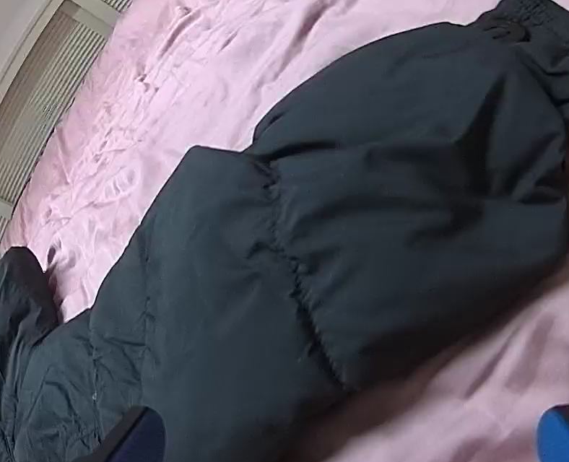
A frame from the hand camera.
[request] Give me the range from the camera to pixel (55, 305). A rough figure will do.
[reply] 0.54m
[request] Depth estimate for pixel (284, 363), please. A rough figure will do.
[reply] 0.15m
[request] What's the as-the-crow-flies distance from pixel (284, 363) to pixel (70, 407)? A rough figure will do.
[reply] 0.25m
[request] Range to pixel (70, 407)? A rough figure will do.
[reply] 0.30m
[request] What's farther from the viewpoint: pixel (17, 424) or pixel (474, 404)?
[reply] pixel (17, 424)
